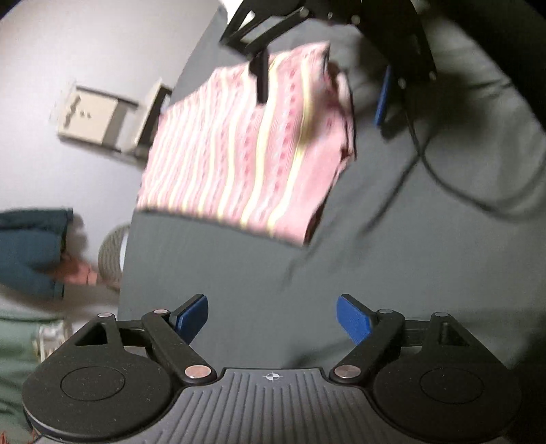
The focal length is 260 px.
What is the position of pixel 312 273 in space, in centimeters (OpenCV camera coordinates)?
(4.1, 4.0, 27.4)

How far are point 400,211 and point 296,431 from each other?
0.217m

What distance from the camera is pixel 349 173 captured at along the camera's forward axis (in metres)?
0.256

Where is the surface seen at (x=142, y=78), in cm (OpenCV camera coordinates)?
(-98.4, -119.1, 144.4)

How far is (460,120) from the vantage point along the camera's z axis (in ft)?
0.577

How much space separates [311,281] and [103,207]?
1727 millimetres

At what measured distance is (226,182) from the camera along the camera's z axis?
0.366 m

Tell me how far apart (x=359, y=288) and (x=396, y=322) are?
15.5 cm

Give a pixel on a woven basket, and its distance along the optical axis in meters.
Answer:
(111, 255), 1.511 meters

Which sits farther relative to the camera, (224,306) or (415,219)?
(224,306)

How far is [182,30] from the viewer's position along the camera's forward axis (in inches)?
59.86

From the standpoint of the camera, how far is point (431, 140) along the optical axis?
0.197 m

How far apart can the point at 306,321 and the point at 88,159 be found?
1776mm

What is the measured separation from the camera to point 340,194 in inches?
10.32

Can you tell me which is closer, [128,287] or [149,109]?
[128,287]

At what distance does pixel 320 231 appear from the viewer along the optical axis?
0.275 m

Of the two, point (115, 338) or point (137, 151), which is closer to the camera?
point (115, 338)

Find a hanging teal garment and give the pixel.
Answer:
(30, 253)

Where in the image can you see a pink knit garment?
[253,154]

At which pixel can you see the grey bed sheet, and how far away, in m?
(239, 273), 0.351 m

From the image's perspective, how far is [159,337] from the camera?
7.8cm
